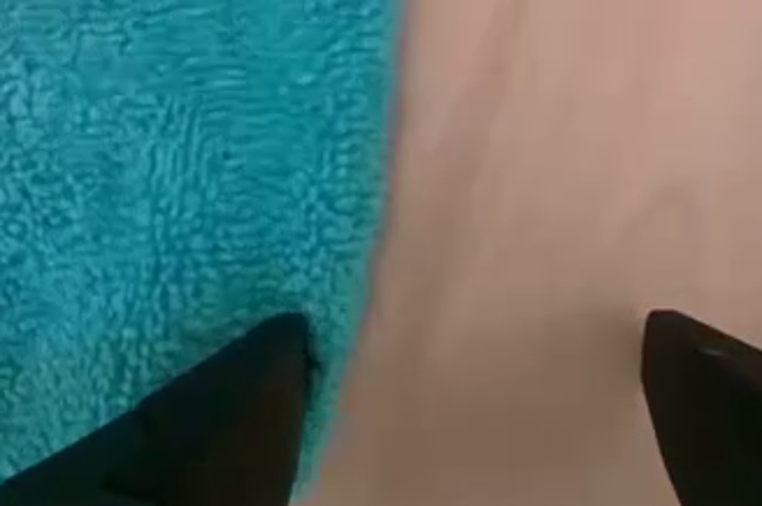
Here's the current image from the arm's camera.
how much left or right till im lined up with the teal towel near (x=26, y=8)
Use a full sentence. The left/right displacement of the teal towel near (x=26, y=8) relative to the tool tip is 68 mm to the left.
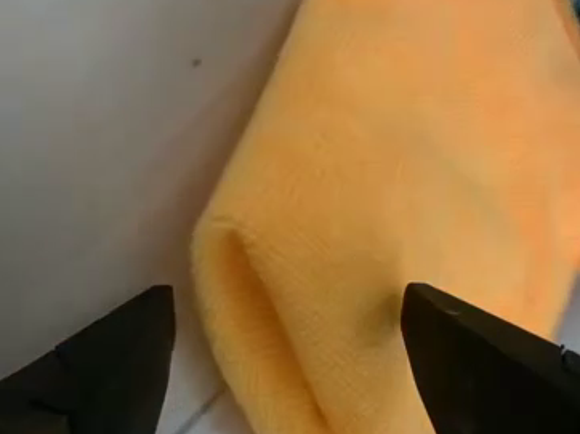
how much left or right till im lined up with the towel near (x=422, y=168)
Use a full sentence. The left/right displacement of the towel near (x=422, y=168) relative to the tool tip is 41 mm to the right.
